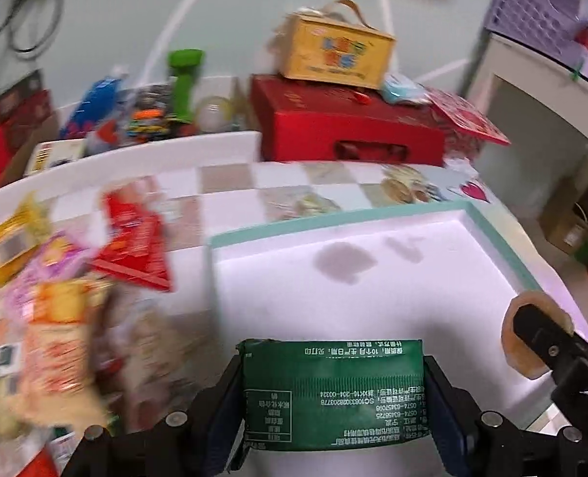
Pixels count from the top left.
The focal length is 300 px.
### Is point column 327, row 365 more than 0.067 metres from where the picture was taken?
yes

